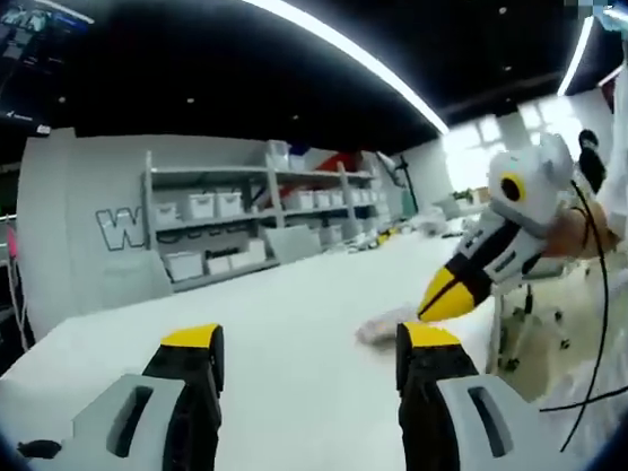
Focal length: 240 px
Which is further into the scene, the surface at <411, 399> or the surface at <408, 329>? the surface at <408, 329>
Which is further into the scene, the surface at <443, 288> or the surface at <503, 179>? the surface at <443, 288>
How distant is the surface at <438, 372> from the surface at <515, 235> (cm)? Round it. 18 cm
